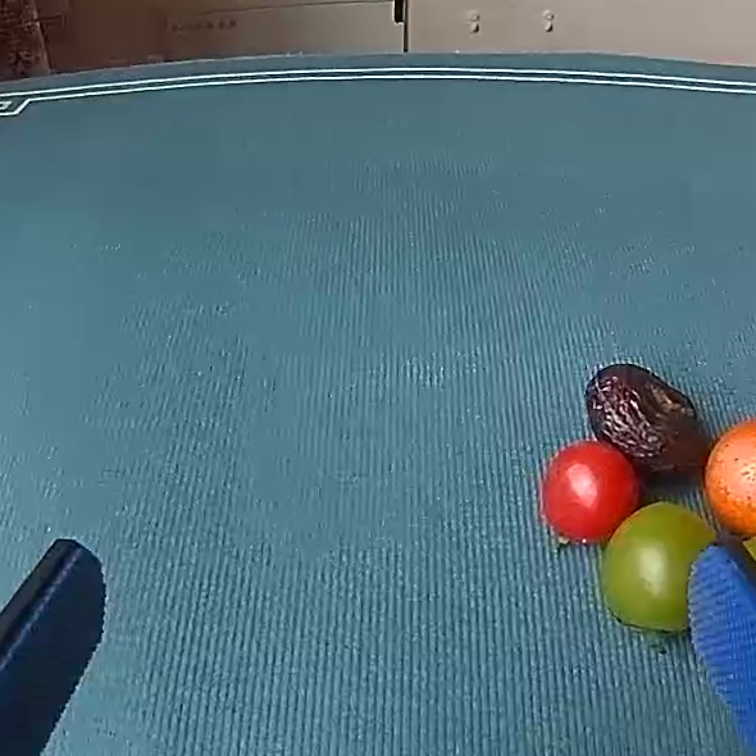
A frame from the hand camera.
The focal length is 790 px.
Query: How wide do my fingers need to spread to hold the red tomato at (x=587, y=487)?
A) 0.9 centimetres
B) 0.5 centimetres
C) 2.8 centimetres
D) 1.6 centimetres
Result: C
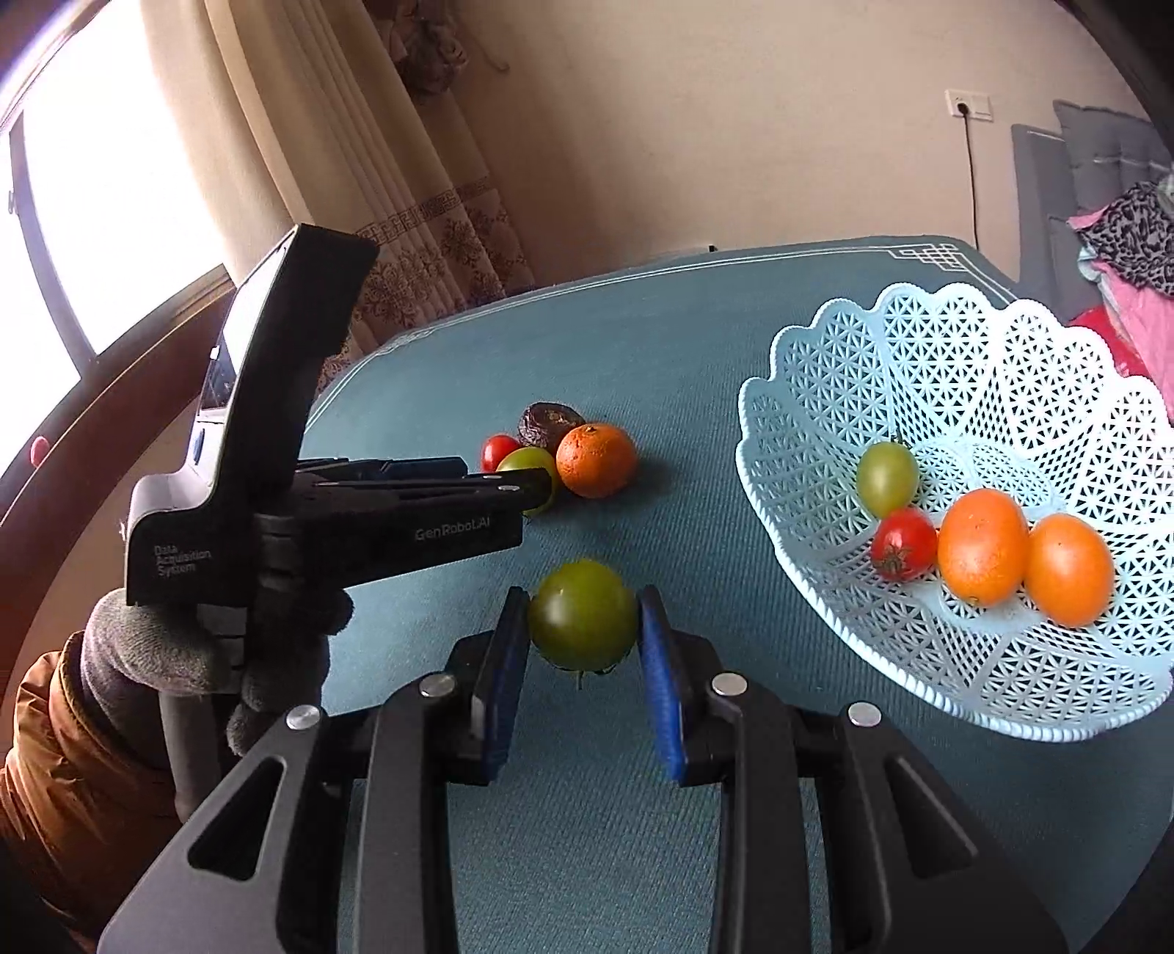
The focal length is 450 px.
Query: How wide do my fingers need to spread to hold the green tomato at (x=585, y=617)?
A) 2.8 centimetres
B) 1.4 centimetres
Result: A
